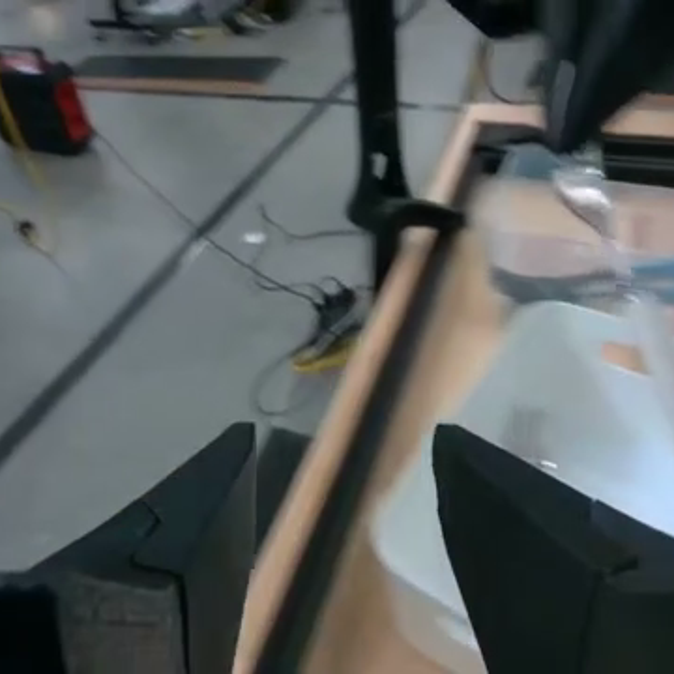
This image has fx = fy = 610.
- What forward distance along the gripper's axis separates the fingertips from the black frame rail @ [420, 285] (inches)?
- 14.4 in
- Which way is the black frame rail @ [420, 285] from the fingertips, left or right, and how far (inches)?
- 3.5 in right
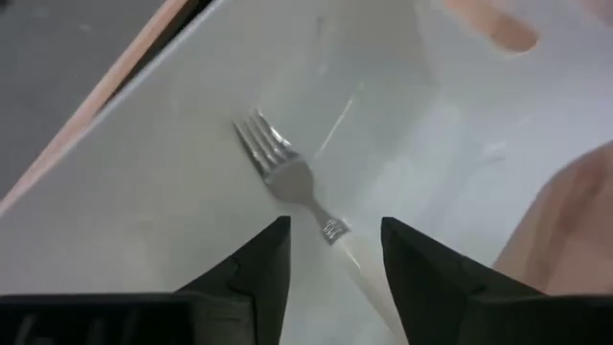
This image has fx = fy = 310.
- What forward distance along the gripper's axis separates the fingertips from the white-handled fork @ [291, 190] (inches)?
- 2.3 in
- Which way is the white-handled fork @ [291, 190] from the fingertips, left or right, and how far (inches)?
- 0.8 in left
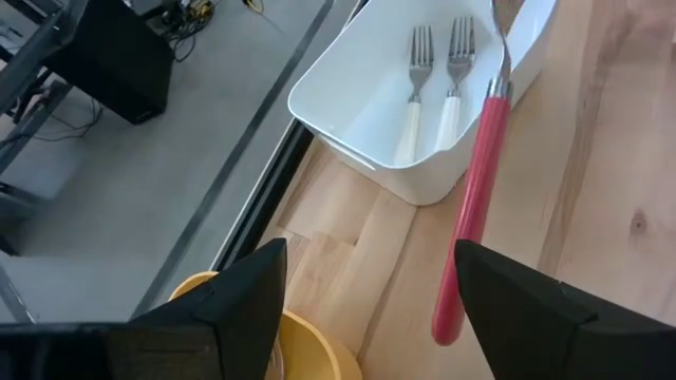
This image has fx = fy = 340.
- What forward distance along the gripper's axis separates the fingertips from the white bin @ [370, 95] (inches)?
- 10.2 in
- Which way is the red-handled fork @ [473, 222] from the fingertips, left or right, and how far (inches)?
- 1.6 in right
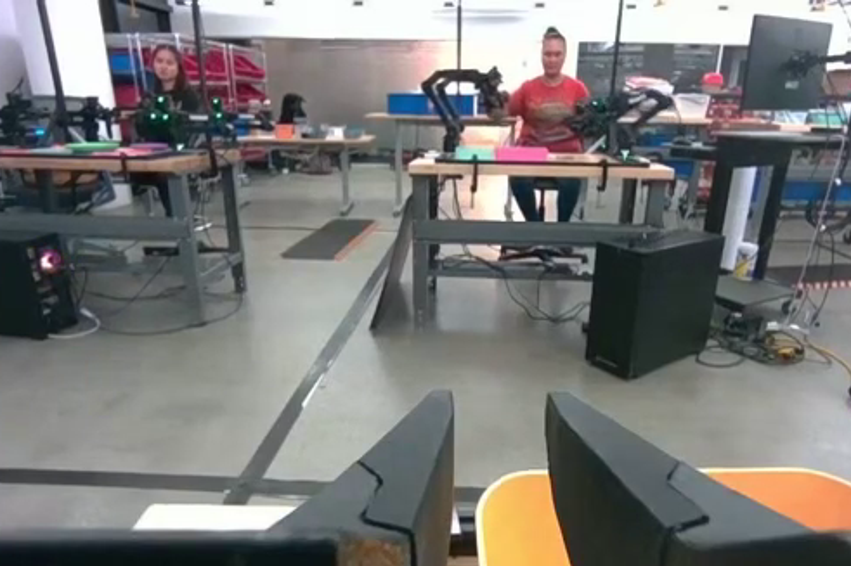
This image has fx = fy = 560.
- What forward distance along the gripper's axis separates the fingertips from the orange bin @ [792, 499] (inches)?
- 5.8 in
- Which way is the orange bin @ [792, 499] from the fingertips, left or right, and how far (inches)?
- 6.7 in right
